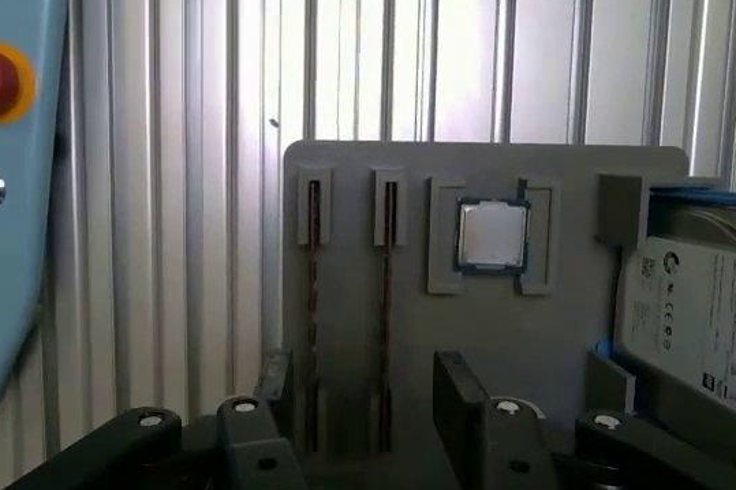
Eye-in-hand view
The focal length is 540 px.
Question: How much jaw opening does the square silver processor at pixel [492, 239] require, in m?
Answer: 0.033 m.

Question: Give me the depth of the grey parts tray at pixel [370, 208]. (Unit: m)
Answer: 0.272 m.

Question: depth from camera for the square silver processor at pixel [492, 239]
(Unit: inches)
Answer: 10.4 in.

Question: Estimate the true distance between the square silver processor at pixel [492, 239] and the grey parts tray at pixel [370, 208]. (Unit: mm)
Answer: 62 mm.

